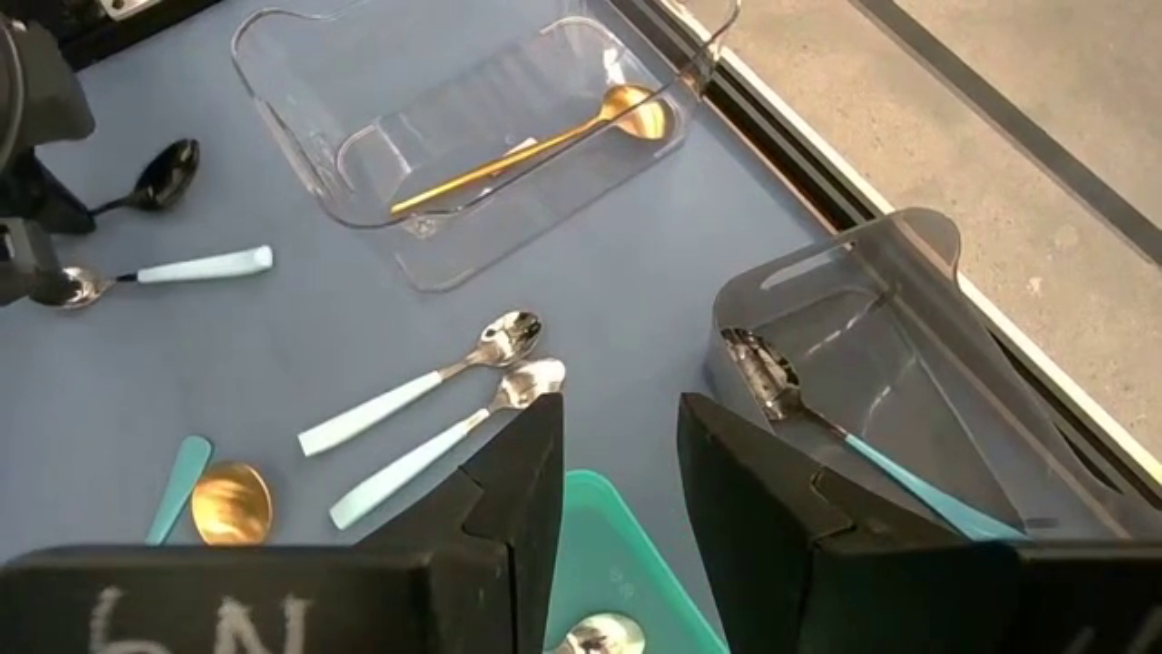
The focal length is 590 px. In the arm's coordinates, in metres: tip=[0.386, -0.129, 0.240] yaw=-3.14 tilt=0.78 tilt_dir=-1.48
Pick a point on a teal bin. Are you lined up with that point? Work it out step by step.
Teal bin: at (610, 578)
Going straight down, the gripper lands at: (633, 517)
Gap right in the picture ≈ -0.012 m
Gap up in the picture ≈ -0.026 m
Picture right, in the arm's axes = (cos(yaw), sin(yaw)) = (cos(-3.14), sin(-3.14)) = (-1.000, -0.002)
Picture up, in the arm's axes = (-sin(yaw), cos(yaw)) = (0.002, -1.000)
Move = gap right × picture right + gap up × picture up = -0.012 × (-1.000, -0.002) + (-0.026) × (0.002, -1.000) = (0.012, 0.026) m
New position = tip + move = (0.386, -0.129) + (0.012, 0.026) = (0.398, -0.103) m
Distance to move = √(0.012² + 0.026²) = 0.029 m
Lined up (within 0.02 m)? 0.029 ≥ 0.02, so no
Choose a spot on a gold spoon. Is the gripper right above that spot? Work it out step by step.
Gold spoon: at (231, 502)
Going straight down, the gripper lands at: (633, 517)
Gap right in the picture ≈ -0.218 m
Gap up in the picture ≈ 0.009 m
Picture right, in the arm's axes = (cos(yaw), sin(yaw)) = (cos(-3.14), sin(-3.14)) = (-1.000, -0.002)
Picture up, in the arm's axes = (-sin(yaw), cos(yaw)) = (0.002, -1.000)
Move = gap right × picture right + gap up × picture up = -0.218 × (-1.000, -0.002) + 0.009 × (0.002, -1.000) = (0.218, -0.009) m
New position = tip + move = (0.386, -0.129) + (0.218, -0.009) = (0.604, -0.138) m
Distance to move = √(0.218² + (-0.009)²) = 0.218 m
Lined up (within 0.02 m)? 0.218 ≥ 0.02, so no
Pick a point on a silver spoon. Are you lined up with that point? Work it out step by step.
Silver spoon: at (511, 336)
Going straight down, the gripper lands at: (633, 517)
Gap right in the picture ≈ -0.071 m
Gap up in the picture ≈ 0.109 m
Picture right, in the arm's axes = (cos(yaw), sin(yaw)) = (cos(-3.14), sin(-3.14)) = (-1.000, -0.002)
Picture up, in the arm's axes = (-sin(yaw), cos(yaw)) = (0.002, -1.000)
Move = gap right × picture right + gap up × picture up = -0.071 × (-1.000, -0.002) + 0.109 × (0.002, -1.000) = (0.071, -0.109) m
New position = tip + move = (0.386, -0.129) + (0.071, -0.109) = (0.457, -0.238) m
Distance to move = √(0.071² + (-0.109)²) = 0.130 m
Lined up (within 0.02 m)? 0.130 ≥ 0.02, so no
